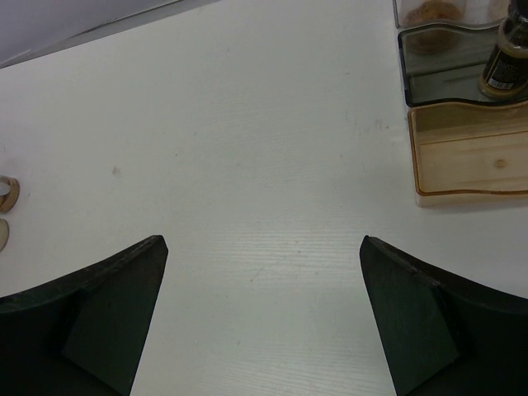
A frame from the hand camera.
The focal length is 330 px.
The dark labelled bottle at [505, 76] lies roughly 28 cm from the fingertips.
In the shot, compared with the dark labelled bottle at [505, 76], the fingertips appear lower.
